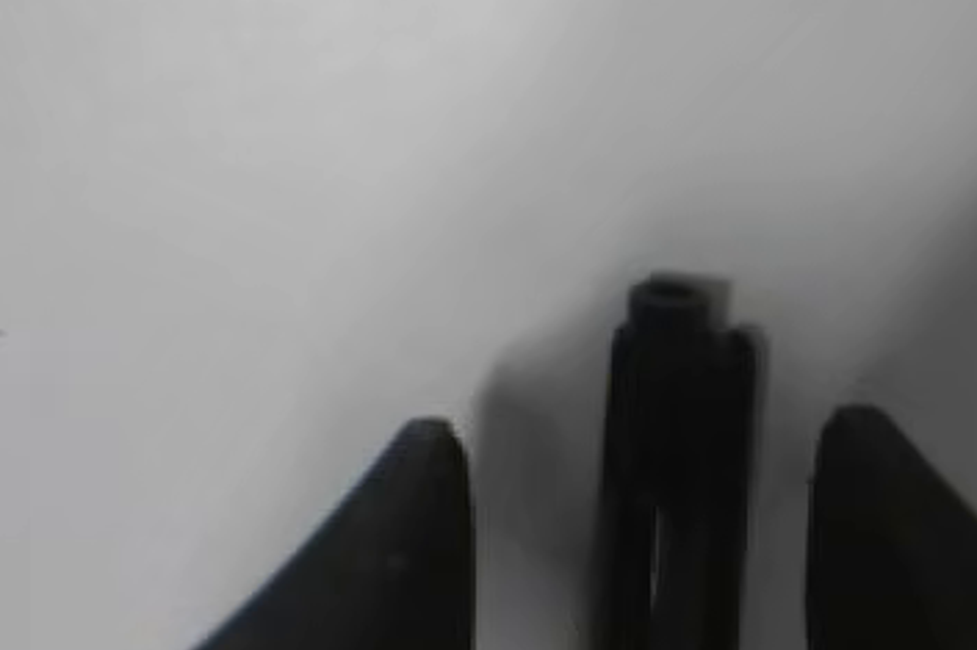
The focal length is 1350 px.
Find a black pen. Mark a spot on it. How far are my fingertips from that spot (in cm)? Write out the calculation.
Where the fingertips would meet: at (641, 516), depth: about 12.1 cm
Black pen: at (665, 590), depth: about 12.0 cm
Ahead = object depth - fingertip depth = 12.0 - 12.1 = -0.1 cm
Right of the fingertips: about 0.2 cm
Down from the fingertips: about 0.6 cm
Total distance = sqrt(ahead^2 + right^2 + down^2) = sqrt((-0.1)^2 + 0.2^2 + 0.6^2) = 0.6 cm
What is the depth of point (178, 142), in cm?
12.1
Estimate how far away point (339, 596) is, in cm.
8.7
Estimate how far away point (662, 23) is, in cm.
11.6
